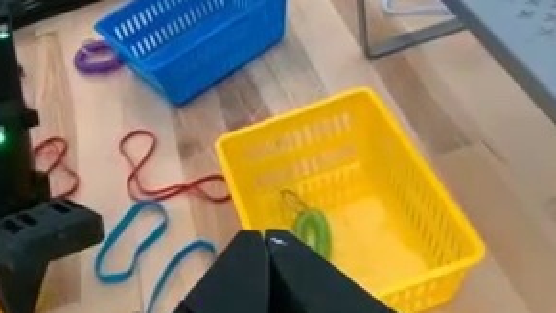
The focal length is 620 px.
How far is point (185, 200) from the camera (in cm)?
47.3
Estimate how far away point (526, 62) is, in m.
0.268
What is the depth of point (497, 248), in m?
0.378
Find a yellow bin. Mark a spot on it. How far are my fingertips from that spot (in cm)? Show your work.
Where the fingertips would meet: pixel (263, 256), depth ~ 10.9 cm
Yellow bin: pixel (332, 154), depth ~ 44.2 cm
Ahead = object depth - fingertip depth = 44.2 - 10.9 = 33.3 cm
Right of the fingertips ~ 8.2 cm
Down from the fingertips ~ -1.6 cm
Straight-line distance = sqrt(ahead**2 + right**2 + down**2) = sqrt(33.3**2 + 8.2**2 + (-1.6)**2) = 34.3 cm
